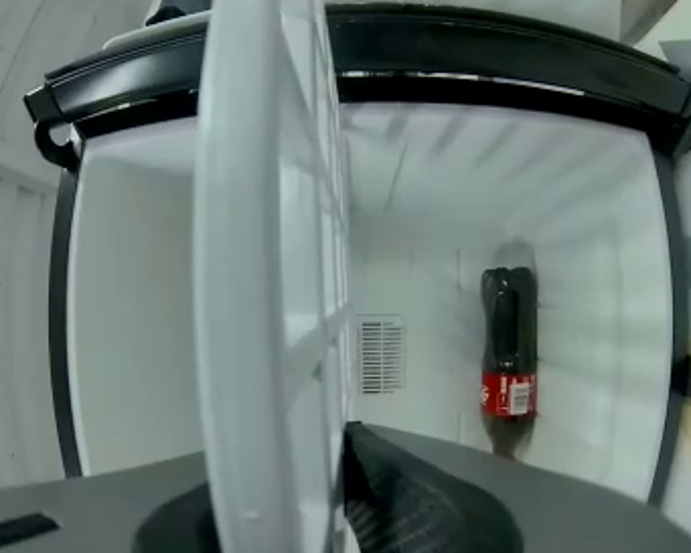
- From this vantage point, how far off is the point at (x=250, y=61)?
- 0.052 m or so.
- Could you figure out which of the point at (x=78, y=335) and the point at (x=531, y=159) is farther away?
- My answer is the point at (x=531, y=159).
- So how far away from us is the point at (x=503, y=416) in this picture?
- 0.300 m or so.
